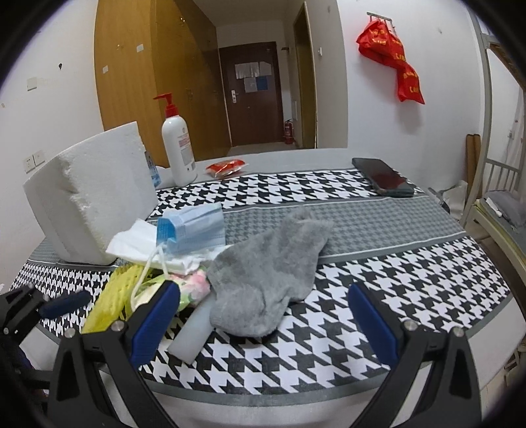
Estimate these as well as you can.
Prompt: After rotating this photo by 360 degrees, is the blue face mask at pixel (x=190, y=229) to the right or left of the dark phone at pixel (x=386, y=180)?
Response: left

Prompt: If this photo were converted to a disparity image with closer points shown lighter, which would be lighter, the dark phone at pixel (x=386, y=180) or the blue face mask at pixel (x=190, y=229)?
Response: the blue face mask

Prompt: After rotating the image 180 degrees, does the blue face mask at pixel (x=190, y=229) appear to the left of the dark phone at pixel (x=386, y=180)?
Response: no

